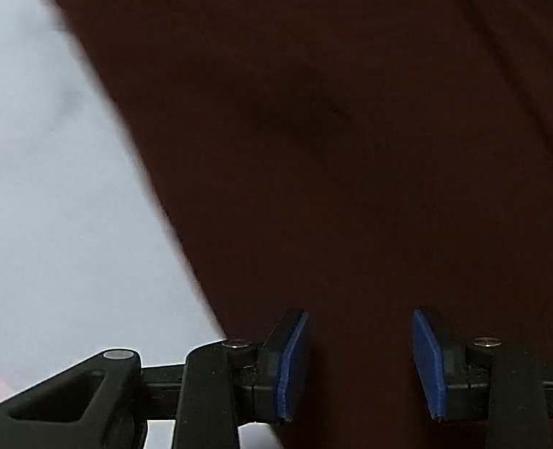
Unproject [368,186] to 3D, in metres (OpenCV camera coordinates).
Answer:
(0.041, -0.017, 0.242)

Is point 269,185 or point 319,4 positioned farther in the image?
point 319,4

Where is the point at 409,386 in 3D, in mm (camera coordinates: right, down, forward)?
(49, 62, 195)

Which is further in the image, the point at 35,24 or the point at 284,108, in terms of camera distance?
the point at 35,24

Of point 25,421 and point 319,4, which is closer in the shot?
point 25,421

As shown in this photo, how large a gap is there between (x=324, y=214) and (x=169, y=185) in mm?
71

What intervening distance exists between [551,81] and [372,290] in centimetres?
15.8

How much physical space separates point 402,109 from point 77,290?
179mm

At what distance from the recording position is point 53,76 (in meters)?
0.28

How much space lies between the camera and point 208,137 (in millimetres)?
249

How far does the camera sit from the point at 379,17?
0.28 m

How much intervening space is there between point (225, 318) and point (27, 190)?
123 mm

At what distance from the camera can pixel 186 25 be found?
11.17 inches

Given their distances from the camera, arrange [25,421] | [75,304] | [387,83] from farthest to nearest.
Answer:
[387,83]
[75,304]
[25,421]

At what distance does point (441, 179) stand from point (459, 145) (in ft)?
0.07

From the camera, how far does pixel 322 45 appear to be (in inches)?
10.90

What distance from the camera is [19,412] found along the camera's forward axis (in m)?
0.08

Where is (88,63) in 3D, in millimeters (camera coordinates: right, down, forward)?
(-102, -83, 268)

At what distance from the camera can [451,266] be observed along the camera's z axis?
227 mm

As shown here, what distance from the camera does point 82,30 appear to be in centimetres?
27.1

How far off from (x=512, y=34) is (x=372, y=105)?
0.326ft

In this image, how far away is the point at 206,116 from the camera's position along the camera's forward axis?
0.25 metres

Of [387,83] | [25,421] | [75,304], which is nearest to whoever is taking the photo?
[25,421]
